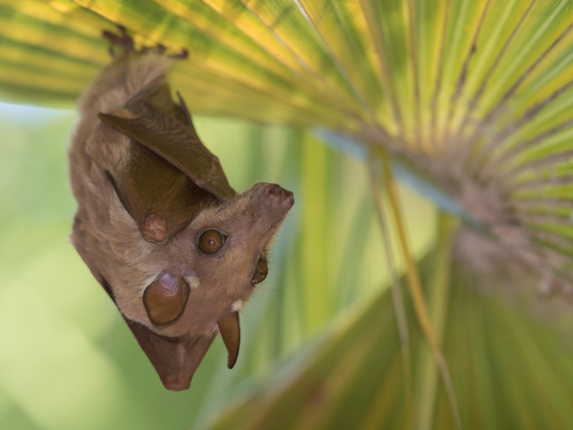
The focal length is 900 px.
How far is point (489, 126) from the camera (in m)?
0.330
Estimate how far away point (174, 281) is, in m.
0.291
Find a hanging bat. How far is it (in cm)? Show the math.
Position in the image: (166, 217)
Edges: (106, 33), (229, 366)
Size in the image = √((229 − 106)² + (366 − 33)²) = 355 px
True size ≈ 12.0 cm
Depth = focal length × true size ÷ size in the image = 900 × 12.0 ÷ 355 = 30.4 cm
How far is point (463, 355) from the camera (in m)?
0.396
